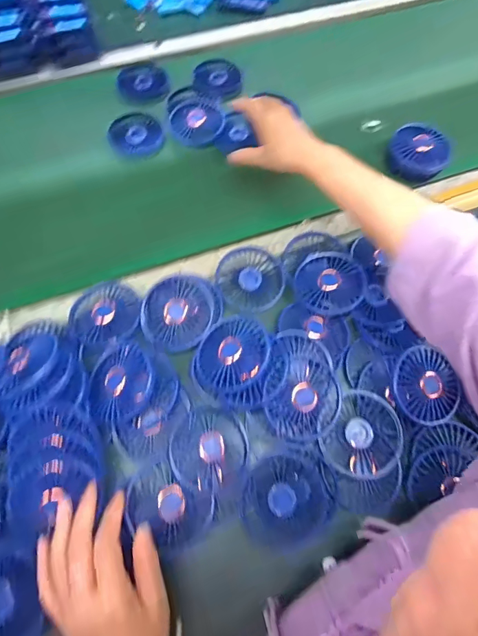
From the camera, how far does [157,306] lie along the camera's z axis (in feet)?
1.623

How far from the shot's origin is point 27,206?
0.587 metres

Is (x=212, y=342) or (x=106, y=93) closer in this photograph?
(x=212, y=342)

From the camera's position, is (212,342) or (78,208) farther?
(78,208)

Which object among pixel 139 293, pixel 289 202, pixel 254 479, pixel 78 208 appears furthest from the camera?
pixel 289 202

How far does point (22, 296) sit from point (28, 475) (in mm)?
275

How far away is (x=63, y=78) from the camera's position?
0.605 m

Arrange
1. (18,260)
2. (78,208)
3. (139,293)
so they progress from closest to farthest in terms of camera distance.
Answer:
1. (139,293)
2. (18,260)
3. (78,208)

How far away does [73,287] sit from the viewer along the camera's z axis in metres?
0.644

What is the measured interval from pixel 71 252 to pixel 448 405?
1.882 ft

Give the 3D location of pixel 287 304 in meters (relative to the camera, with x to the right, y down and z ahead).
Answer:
(0.062, -0.019, 0.510)

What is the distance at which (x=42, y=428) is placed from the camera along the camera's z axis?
0.418 m

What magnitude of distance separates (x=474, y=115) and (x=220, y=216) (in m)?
1.199

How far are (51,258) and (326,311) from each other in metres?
0.426

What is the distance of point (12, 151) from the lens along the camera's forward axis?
568 mm

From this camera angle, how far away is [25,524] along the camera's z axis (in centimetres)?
39.3

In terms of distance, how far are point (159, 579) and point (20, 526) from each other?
14.4cm

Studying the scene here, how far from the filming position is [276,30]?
28.33 inches

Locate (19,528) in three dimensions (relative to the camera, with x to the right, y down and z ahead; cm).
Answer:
(-20.7, 19.6, 39.4)

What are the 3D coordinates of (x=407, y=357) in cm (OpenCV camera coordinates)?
(19.1, 4.3, 46.2)

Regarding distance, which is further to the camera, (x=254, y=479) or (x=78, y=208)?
(x=78, y=208)

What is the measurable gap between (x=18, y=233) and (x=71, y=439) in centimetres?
33.6

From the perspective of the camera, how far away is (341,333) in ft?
1.656
